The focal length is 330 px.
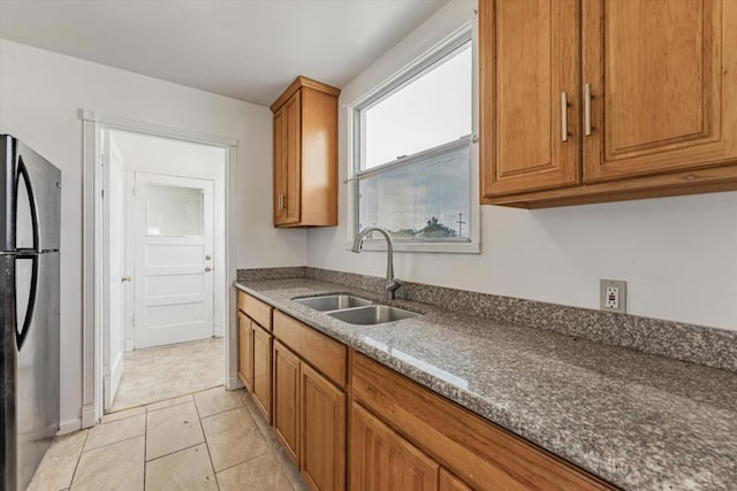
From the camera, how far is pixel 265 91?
8.59 feet

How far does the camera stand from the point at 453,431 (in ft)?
2.62

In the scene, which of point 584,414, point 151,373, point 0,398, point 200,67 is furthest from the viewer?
point 151,373

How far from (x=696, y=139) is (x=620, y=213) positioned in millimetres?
407

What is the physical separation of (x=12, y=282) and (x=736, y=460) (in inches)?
92.7

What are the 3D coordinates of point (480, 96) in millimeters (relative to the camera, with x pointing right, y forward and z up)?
(402, 1168, 536)

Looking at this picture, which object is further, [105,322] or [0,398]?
[105,322]

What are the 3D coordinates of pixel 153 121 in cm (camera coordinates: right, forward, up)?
(-159, 242, 92)

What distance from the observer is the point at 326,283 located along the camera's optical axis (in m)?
2.63

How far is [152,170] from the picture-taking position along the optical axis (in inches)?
146

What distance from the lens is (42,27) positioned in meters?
1.84

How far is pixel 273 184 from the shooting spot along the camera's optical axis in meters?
2.93

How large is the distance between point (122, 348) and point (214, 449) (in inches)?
72.8

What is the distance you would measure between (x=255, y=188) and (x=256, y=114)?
2.12ft

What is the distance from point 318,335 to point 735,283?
133cm

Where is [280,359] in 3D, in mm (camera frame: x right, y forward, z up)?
(-486, 1801, -629)

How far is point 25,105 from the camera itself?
2014 millimetres

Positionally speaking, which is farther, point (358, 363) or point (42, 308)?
point (42, 308)

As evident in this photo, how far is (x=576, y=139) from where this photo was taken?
2.97 ft

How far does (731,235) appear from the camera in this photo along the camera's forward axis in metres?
0.86

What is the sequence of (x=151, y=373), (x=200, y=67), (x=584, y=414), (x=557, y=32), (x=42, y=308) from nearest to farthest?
(x=584, y=414), (x=557, y=32), (x=42, y=308), (x=200, y=67), (x=151, y=373)

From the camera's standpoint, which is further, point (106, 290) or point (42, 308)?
point (106, 290)

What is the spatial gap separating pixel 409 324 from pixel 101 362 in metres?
2.28
